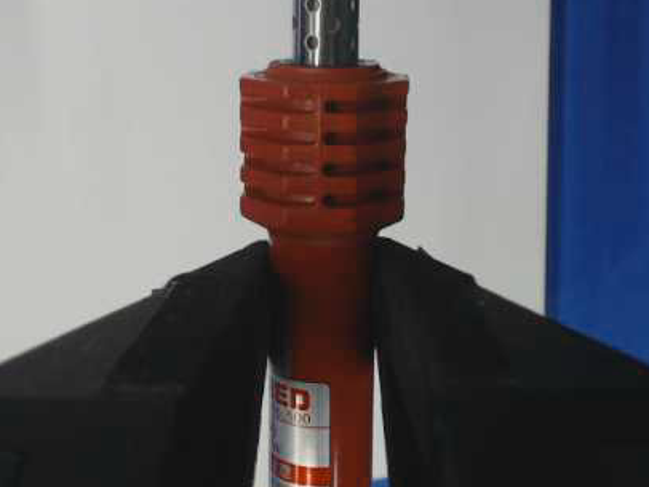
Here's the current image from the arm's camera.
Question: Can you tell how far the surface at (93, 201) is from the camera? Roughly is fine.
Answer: 30 cm or so.

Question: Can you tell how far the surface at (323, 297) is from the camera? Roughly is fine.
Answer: 15 cm or so.

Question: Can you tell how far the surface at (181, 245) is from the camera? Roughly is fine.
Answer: 31 cm or so.

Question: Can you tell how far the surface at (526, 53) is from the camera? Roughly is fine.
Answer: 32 cm or so.

